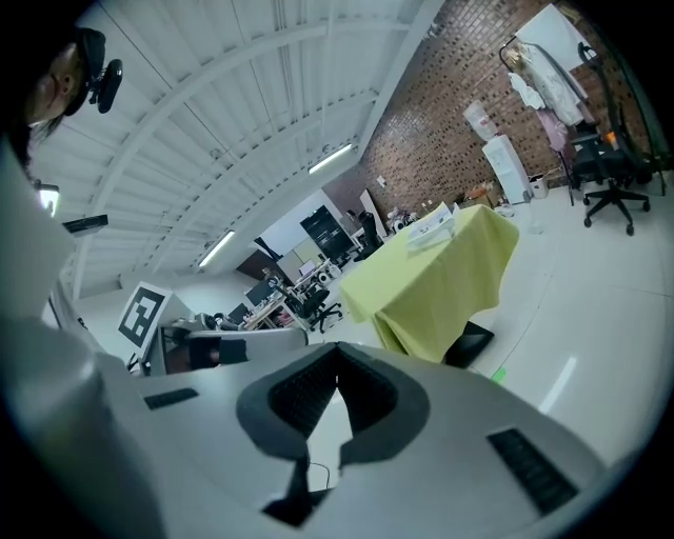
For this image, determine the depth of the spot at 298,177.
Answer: about 370 cm
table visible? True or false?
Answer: true
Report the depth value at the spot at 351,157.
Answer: about 418 cm
